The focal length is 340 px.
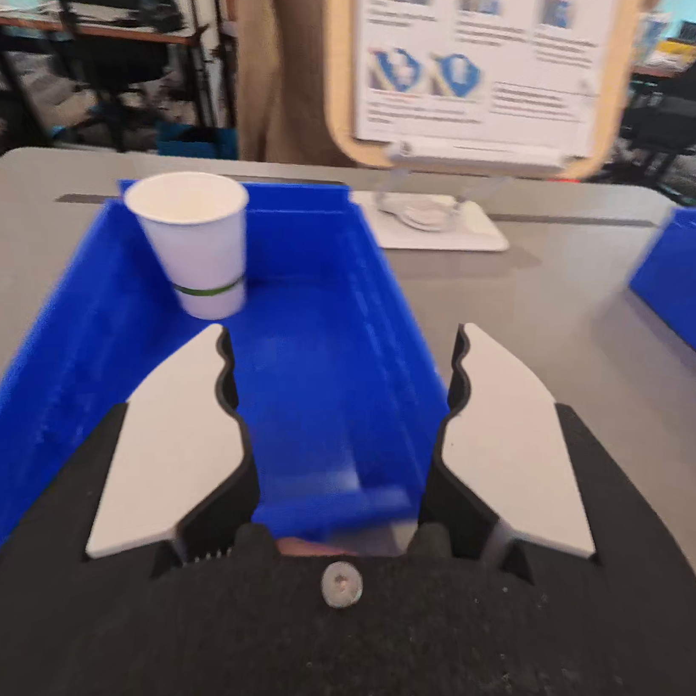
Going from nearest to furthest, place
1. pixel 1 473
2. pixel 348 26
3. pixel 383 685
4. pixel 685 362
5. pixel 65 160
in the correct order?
1. pixel 383 685
2. pixel 1 473
3. pixel 348 26
4. pixel 685 362
5. pixel 65 160

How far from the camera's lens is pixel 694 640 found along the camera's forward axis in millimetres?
47

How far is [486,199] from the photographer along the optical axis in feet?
2.018

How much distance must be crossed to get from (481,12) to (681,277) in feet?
1.187

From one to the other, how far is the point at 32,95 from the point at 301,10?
3067mm

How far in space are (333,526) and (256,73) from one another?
133.8 cm

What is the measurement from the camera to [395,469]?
0.776ft

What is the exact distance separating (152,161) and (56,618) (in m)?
0.684

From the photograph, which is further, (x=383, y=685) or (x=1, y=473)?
(x=1, y=473)

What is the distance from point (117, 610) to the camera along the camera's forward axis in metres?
0.047

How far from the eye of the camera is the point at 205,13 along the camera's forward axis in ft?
8.200

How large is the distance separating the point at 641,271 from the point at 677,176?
158.40 inches

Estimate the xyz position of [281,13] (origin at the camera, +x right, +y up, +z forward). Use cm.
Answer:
(-20.4, 101.6, 103.6)

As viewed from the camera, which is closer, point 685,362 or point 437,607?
point 437,607

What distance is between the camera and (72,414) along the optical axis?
0.199 meters

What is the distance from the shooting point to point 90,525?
60 mm

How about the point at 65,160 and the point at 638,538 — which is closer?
the point at 638,538

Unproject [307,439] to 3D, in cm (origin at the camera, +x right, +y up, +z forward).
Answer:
(-3.1, -7.1, 26.5)

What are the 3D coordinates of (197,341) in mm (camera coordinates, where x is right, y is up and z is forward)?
(-49, 2, 110)

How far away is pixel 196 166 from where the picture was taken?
57.4 cm

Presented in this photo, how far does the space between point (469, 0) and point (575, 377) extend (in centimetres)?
38.4

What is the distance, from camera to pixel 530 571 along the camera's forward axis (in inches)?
2.14

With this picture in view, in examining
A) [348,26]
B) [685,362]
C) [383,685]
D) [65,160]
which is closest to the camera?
[383,685]
